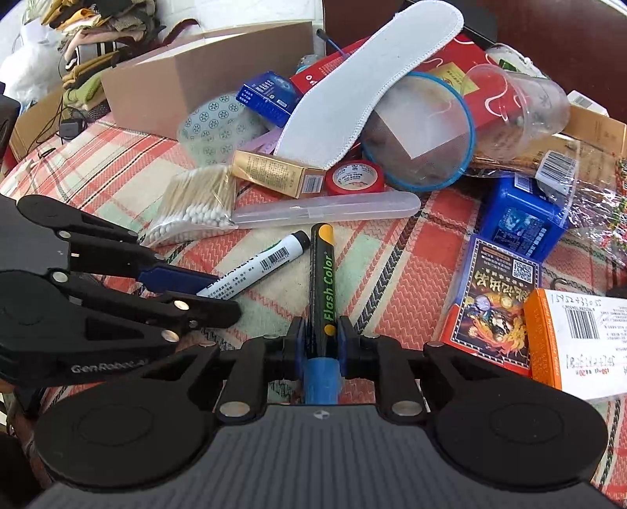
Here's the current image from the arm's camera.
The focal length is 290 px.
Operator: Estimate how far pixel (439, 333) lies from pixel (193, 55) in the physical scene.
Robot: 355 mm
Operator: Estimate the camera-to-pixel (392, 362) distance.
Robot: 80 mm
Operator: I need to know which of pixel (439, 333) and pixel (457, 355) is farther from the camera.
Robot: Pixel (439, 333)
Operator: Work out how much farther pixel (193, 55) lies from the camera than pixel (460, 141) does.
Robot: 64 mm
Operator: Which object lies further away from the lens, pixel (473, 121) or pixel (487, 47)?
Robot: Pixel (487, 47)
